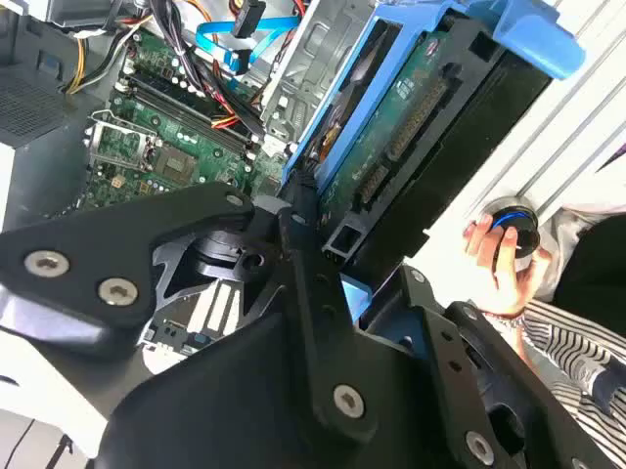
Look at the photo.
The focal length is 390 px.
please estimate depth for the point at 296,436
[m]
About 0.061 m.

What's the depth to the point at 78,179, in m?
About 0.460 m.

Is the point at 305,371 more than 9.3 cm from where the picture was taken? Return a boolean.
False

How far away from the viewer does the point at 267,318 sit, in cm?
About 8.1 cm.

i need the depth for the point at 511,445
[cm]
About 8.8 cm.

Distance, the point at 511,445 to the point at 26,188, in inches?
About 16.4 in.

